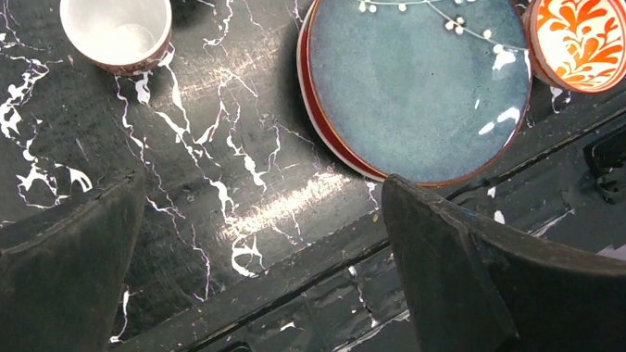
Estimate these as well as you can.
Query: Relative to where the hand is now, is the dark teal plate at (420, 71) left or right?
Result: right
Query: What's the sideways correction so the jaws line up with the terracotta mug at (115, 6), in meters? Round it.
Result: left by 0.10 meters
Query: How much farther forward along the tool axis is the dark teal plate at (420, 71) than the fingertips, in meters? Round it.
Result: 0.19 meters
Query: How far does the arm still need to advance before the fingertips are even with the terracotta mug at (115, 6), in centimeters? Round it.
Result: 17 centimeters
